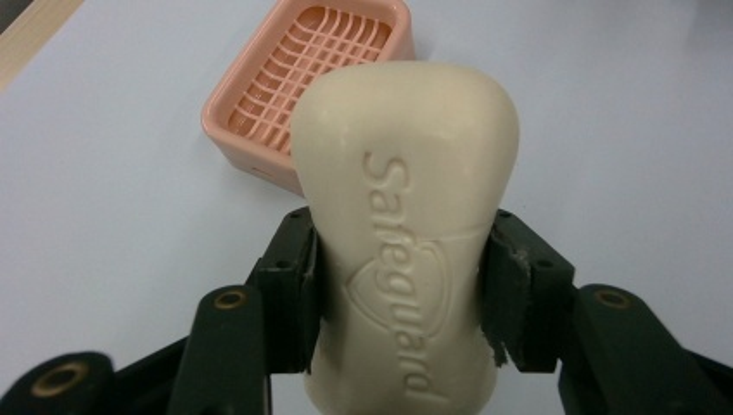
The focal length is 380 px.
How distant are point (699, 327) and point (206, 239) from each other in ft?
0.81

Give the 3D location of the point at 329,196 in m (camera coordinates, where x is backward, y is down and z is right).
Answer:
(-0.081, -0.002, -0.008)

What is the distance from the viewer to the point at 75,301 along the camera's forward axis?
21.0cm

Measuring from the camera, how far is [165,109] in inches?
10.00

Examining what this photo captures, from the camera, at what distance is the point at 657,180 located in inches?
7.56

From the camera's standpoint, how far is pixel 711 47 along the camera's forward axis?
217mm

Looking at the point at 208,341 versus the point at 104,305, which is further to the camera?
the point at 104,305

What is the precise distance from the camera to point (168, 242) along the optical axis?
0.22m

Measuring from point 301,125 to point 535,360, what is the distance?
0.07 meters

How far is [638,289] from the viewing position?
0.17m

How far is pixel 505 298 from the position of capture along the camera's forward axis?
80 millimetres

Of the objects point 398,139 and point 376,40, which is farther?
point 376,40

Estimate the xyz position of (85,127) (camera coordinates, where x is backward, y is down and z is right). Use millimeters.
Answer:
(-258, -56, -195)

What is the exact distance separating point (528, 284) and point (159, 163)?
236mm

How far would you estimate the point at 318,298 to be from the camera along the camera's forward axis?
0.09m

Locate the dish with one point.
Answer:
[310,70]

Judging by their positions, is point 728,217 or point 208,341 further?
point 728,217

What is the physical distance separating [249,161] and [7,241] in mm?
168
